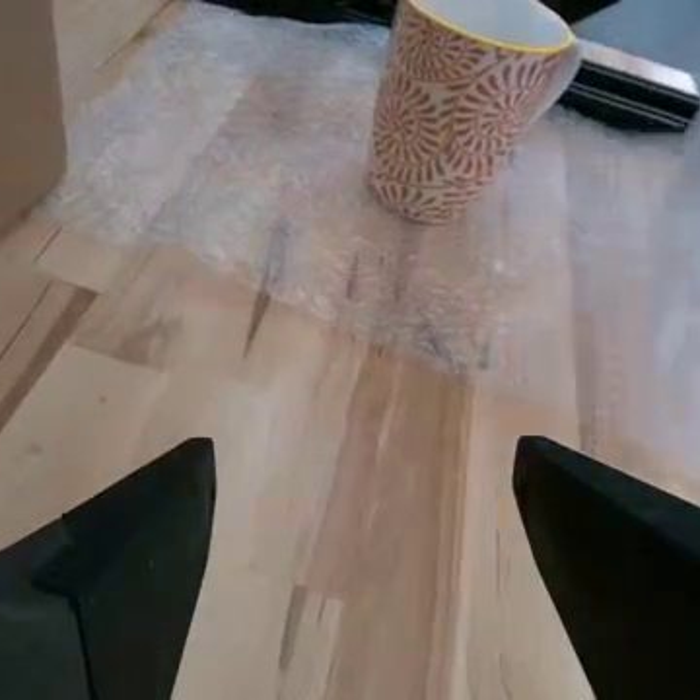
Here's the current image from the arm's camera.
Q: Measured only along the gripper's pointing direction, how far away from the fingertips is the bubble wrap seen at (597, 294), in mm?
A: 249 mm
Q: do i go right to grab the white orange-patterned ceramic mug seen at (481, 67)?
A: yep
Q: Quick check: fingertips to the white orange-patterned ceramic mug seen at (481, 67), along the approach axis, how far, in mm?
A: 232 mm
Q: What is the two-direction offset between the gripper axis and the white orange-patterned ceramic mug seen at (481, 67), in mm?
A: 68 mm to the right, 83 mm up
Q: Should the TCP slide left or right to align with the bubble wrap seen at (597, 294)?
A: right
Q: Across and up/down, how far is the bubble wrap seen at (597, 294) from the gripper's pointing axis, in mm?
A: 148 mm to the right, 33 mm down
